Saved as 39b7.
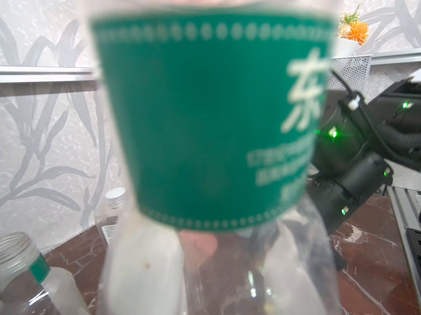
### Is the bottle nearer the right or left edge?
left

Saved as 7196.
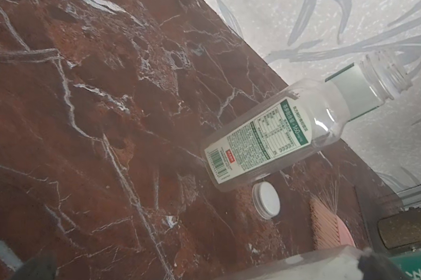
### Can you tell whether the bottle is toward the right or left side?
right

